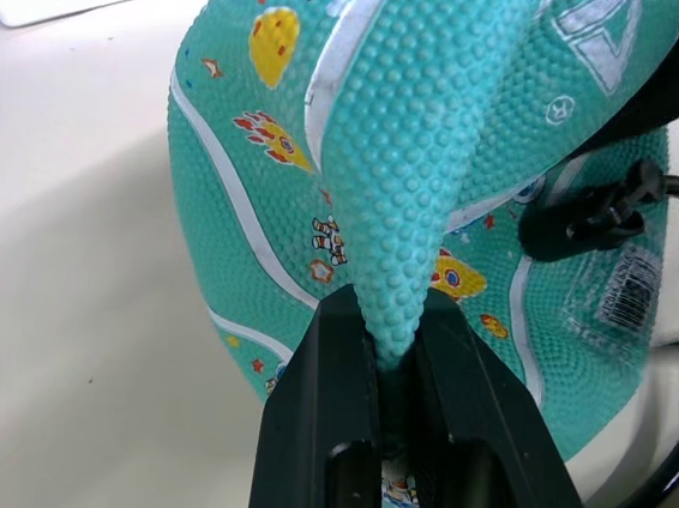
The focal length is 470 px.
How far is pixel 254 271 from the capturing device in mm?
124

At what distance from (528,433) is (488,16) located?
0.058 metres

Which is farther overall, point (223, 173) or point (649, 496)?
point (649, 496)

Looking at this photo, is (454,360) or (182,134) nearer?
(454,360)

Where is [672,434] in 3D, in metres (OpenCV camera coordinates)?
(0.135, 0.073, 0.193)

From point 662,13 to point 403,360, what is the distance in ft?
0.326

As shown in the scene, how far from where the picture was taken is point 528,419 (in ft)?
0.203

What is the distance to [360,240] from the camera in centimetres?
6.8

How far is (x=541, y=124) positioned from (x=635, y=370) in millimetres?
83

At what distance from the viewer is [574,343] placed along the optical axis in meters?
0.130

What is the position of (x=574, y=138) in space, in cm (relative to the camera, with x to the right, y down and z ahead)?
(5.3, -2.6, 10.7)

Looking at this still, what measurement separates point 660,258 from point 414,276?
0.402 feet

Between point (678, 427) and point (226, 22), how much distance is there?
22.4cm

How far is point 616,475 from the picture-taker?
0.184 meters

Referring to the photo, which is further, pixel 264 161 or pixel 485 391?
pixel 264 161

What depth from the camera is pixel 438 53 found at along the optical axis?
2.63 inches

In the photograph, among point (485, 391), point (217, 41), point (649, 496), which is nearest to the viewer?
point (485, 391)

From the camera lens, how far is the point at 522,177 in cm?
10.7

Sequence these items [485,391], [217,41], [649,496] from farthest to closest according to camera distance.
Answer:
[649,496] > [217,41] > [485,391]

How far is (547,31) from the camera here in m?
0.088

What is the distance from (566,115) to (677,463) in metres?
0.160

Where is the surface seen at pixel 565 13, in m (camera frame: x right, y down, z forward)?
(0.042, -0.045, 0.088)

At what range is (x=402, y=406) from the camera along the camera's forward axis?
0.075 m
